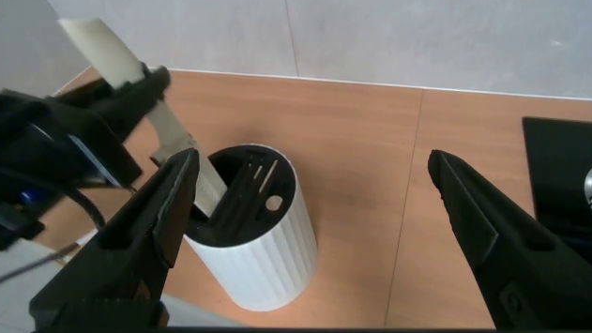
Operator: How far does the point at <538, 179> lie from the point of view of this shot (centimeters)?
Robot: 52.8 centimeters
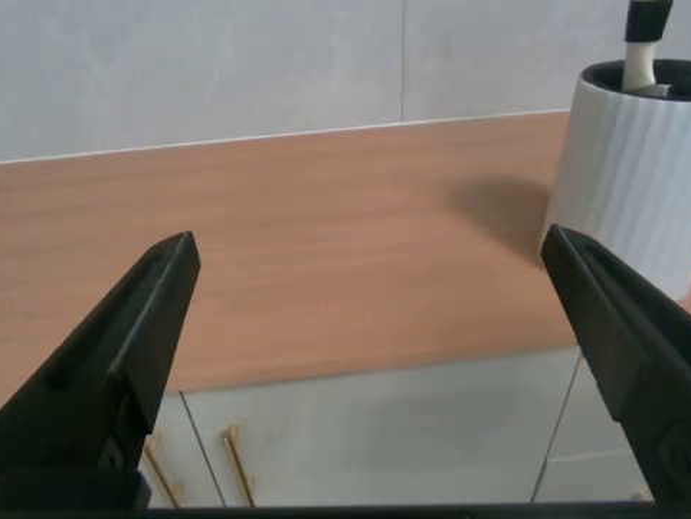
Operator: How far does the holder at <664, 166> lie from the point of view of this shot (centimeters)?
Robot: 36.8 centimeters
